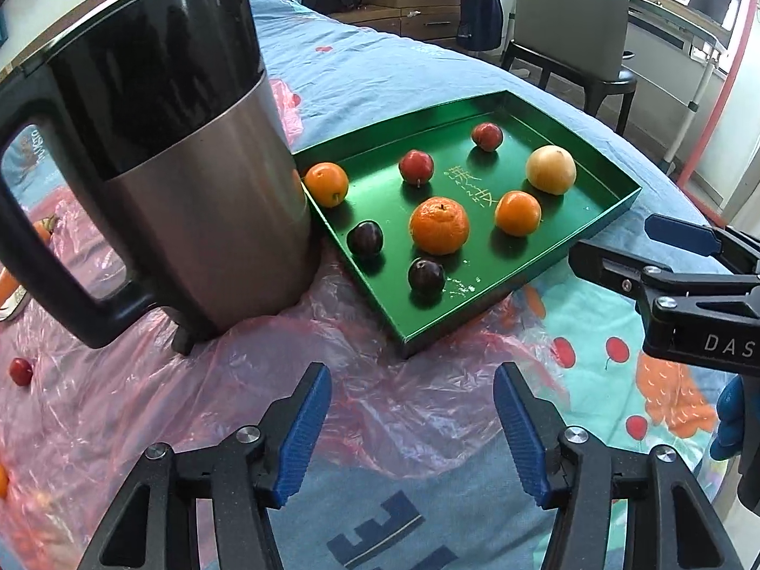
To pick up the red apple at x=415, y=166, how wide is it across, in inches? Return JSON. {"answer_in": 1.3}
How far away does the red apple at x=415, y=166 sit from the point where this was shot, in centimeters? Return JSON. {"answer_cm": 28.7}
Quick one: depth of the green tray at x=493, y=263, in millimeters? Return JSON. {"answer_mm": 258}
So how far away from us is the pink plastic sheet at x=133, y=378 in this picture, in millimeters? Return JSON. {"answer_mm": 189}
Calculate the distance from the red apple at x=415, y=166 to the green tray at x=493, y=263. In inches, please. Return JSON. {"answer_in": 4.4}
